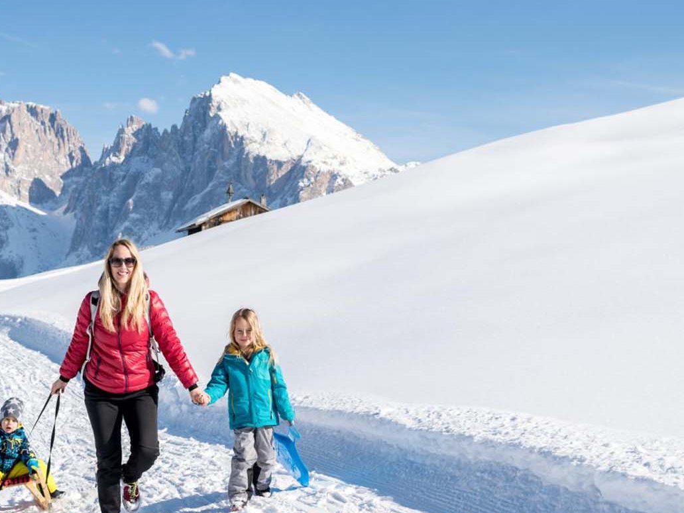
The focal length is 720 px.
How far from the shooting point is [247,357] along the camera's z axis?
233 inches

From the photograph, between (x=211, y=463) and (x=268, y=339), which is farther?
(x=268, y=339)

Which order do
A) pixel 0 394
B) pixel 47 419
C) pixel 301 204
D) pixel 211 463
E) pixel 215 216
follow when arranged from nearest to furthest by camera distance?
pixel 211 463
pixel 47 419
pixel 0 394
pixel 301 204
pixel 215 216

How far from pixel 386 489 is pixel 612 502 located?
1.88m

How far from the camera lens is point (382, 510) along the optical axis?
5862 millimetres

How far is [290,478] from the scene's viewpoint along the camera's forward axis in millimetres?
6760

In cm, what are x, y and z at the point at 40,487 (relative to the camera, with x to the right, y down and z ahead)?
(-258, 197, 609)

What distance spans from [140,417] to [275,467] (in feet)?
5.90

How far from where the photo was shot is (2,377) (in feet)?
42.8

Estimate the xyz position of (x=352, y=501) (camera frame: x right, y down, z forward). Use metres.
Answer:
(0.08, 2.06, 6.06)

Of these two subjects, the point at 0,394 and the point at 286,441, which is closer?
the point at 286,441

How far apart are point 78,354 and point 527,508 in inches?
146

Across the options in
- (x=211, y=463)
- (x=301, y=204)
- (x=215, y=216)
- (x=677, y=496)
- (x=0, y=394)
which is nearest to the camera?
(x=677, y=496)

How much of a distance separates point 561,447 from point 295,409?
11.6ft

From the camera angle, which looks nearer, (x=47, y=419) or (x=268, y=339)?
(x=47, y=419)

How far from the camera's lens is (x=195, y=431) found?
881 cm

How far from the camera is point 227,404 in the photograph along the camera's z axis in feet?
30.7

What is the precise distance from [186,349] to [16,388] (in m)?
2.96

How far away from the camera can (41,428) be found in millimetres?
9073

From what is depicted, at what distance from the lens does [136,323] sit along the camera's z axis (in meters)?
5.21

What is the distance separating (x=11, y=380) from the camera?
42.0 ft

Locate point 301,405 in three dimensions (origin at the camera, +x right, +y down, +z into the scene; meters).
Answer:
(-0.49, 1.82, 8.77)

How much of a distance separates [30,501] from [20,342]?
12.5 meters
